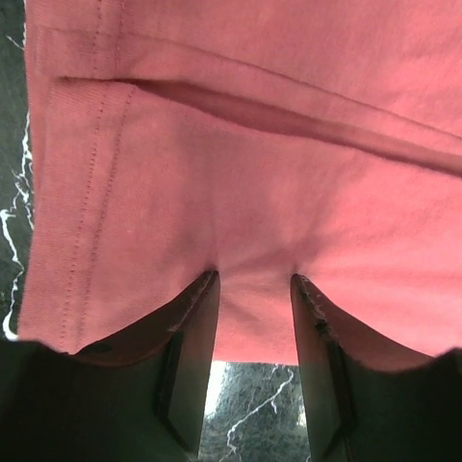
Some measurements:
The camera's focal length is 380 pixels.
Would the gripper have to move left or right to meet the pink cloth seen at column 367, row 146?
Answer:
right
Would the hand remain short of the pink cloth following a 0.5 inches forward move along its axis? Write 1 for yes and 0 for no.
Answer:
1
